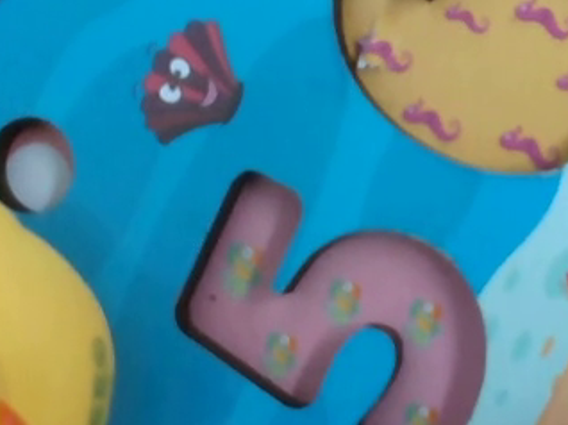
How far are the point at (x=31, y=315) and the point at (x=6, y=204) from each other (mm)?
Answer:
25 mm
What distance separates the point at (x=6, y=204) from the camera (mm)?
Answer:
131 mm
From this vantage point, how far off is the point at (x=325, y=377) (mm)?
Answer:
118 mm
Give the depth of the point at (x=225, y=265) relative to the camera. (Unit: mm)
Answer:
123 mm
